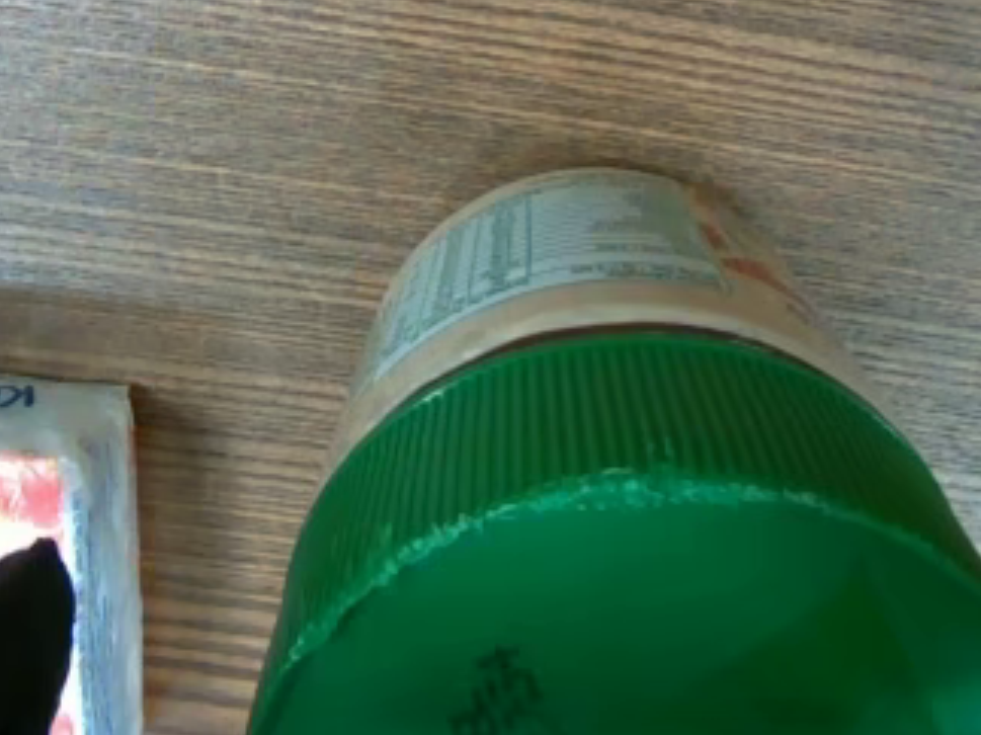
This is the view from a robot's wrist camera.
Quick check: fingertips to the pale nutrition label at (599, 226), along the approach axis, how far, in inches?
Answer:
1.4 in.
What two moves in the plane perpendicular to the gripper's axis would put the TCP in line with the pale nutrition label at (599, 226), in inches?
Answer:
Right: 0.3 in; up: 0.9 in.
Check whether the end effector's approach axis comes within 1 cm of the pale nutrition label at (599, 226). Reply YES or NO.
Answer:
NO.
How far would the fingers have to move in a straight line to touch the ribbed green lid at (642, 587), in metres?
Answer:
0.027 m.
